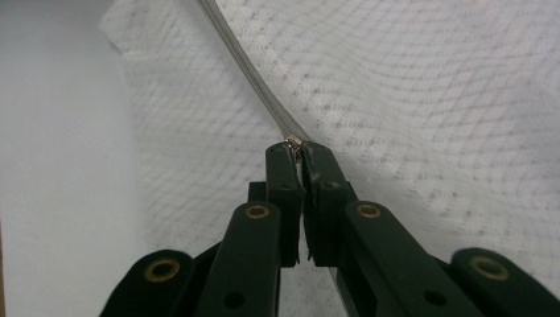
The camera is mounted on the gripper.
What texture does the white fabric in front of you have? An open, net-like mesh
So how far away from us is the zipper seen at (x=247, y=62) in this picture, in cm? About 13.6 centimetres
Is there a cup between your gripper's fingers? No, there isn't.
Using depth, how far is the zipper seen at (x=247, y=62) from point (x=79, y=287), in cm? About 13.2 centimetres
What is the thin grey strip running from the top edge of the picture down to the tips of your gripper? It is a grey zipper.
